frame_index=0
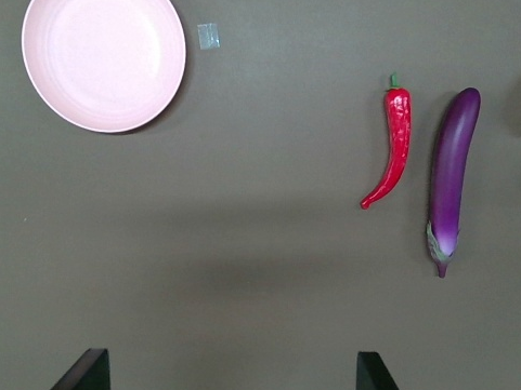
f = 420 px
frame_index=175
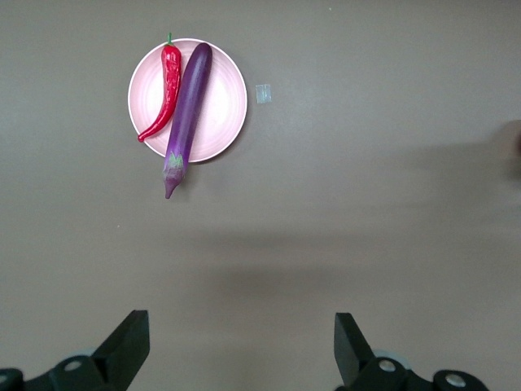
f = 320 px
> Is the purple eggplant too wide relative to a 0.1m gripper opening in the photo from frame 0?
no
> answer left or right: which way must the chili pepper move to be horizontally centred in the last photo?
right
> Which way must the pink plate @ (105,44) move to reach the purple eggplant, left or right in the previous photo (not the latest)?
right
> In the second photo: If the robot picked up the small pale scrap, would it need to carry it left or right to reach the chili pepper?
left
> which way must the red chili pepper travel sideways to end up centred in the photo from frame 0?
left
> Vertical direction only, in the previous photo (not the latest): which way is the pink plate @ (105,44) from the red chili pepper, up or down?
up
